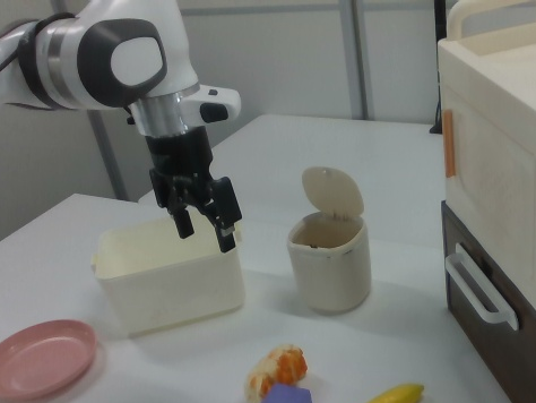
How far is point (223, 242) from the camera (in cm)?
90.0
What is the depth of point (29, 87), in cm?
74.4
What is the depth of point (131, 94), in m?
0.735
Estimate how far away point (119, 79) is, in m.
0.714
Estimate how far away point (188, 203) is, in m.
0.906
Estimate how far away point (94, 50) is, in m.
0.695
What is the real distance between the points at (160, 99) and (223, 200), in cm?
14.2
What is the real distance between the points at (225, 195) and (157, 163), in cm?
9.2
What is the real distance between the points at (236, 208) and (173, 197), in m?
0.100
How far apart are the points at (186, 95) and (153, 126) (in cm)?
5.4
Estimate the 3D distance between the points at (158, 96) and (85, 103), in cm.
9.3
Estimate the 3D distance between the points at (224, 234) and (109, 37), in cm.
28.3
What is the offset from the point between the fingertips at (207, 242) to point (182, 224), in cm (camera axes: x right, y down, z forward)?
-3.8, -2.6, 1.5
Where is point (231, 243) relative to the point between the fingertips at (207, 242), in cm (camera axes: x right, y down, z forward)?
3.9, 0.3, -4.0
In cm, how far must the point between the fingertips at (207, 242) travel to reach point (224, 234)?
6.2
